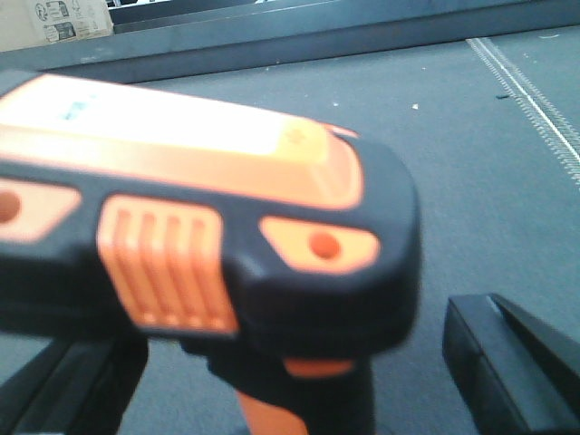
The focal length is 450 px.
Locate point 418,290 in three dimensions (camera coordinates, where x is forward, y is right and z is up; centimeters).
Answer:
(7.2, 2.1, -1.4)

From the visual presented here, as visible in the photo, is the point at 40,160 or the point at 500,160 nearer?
the point at 40,160

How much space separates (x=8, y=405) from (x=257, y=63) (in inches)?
27.21

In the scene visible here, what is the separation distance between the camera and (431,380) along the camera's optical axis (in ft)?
0.764

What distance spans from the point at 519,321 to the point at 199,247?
66 millimetres

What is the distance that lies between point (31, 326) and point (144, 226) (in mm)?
28

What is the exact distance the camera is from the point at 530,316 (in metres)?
0.093

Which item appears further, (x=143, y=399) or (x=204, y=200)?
(x=143, y=399)

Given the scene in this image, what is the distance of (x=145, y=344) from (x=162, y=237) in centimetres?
5.2

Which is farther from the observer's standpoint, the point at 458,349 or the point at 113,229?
the point at 458,349

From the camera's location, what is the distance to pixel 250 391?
9.7cm

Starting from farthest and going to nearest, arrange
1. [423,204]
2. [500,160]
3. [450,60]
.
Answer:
[450,60] → [500,160] → [423,204]

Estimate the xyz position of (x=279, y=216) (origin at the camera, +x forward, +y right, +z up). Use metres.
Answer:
(0.072, -0.002, -0.002)

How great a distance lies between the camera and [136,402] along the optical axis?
25.1cm

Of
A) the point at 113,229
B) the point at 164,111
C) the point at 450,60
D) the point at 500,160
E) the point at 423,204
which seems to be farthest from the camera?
the point at 450,60

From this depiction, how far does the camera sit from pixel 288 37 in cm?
68.5

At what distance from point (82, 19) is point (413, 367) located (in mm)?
938

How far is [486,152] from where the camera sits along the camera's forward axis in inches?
15.75

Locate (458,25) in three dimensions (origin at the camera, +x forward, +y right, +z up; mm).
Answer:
(646, 240, 255)

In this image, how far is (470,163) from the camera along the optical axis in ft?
1.278

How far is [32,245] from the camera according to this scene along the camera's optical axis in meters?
0.063

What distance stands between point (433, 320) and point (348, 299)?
22.2cm

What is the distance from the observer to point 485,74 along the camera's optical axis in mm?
539
